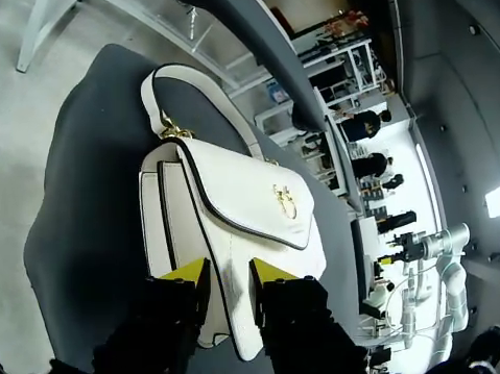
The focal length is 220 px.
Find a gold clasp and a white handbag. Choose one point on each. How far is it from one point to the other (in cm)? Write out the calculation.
Gold clasp: pixel (283, 195), depth ≈ 17.3 cm
White handbag: pixel (218, 204), depth ≈ 11.7 cm
Difference across the image ≈ 4.9 cm
Depth difference = 17.3 − 11.7 = 5.6 cm
Distance = √(difference across the image² + depth difference²) = √(4.9² + 5.6²) = 7.4 cm
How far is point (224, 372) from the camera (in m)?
0.15
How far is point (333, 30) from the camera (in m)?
2.75
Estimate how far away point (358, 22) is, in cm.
245.1
